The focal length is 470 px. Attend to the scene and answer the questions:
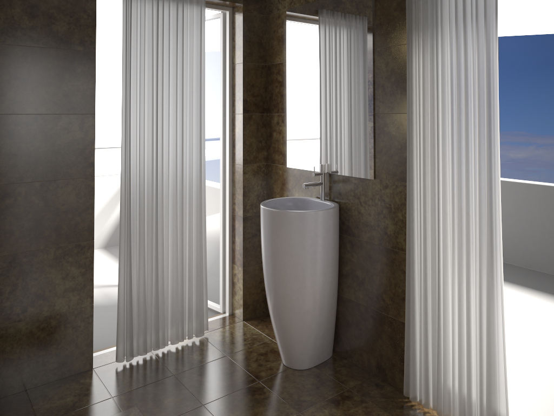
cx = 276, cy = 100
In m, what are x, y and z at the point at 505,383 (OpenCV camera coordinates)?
(0.95, 1.18, 1.95)

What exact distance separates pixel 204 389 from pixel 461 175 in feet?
5.58

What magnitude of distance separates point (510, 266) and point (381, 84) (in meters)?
3.02

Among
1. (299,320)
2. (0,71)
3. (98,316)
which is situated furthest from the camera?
(98,316)

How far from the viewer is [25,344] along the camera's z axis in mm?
2423

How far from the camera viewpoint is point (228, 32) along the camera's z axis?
11.1ft

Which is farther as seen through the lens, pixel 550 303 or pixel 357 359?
pixel 550 303

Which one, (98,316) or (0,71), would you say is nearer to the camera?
(0,71)

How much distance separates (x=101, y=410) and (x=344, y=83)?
208cm

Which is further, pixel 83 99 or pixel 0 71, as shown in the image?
pixel 83 99

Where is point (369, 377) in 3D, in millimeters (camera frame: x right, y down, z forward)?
(499, 1498, 2527)

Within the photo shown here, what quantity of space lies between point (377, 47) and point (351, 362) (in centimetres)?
180

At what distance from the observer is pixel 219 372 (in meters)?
2.58

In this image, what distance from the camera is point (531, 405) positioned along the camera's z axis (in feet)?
7.64

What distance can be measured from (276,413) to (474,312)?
3.45 feet

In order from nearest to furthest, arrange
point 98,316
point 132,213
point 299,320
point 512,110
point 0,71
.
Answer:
point 0,71
point 299,320
point 132,213
point 98,316
point 512,110

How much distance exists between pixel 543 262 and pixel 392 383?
2.60 metres

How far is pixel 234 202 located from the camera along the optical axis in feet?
10.9

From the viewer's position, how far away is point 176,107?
292cm

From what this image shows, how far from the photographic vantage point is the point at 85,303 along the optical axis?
2.60 m

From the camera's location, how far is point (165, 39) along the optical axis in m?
2.91

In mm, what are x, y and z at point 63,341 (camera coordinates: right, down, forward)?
(-1158, 1304, 2531)

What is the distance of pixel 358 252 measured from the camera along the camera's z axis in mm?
2653
